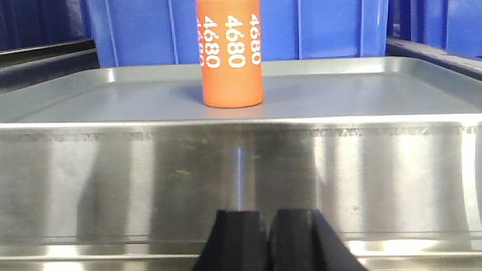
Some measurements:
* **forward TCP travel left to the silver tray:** 0.074m
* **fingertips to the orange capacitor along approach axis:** 0.182m
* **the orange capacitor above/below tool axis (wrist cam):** Up: 0.035m
